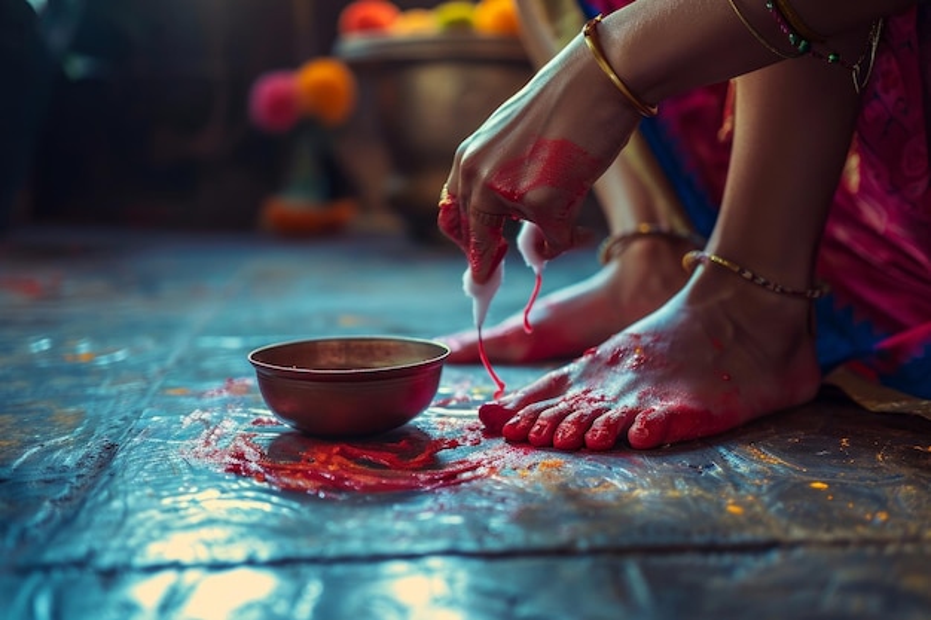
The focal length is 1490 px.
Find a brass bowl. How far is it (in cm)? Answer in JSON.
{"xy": [348, 382], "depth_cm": 82.8}
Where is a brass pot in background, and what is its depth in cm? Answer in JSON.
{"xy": [427, 109], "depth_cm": 207.5}
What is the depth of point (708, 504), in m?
0.754
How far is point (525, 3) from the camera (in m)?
1.205
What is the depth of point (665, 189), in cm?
115.0
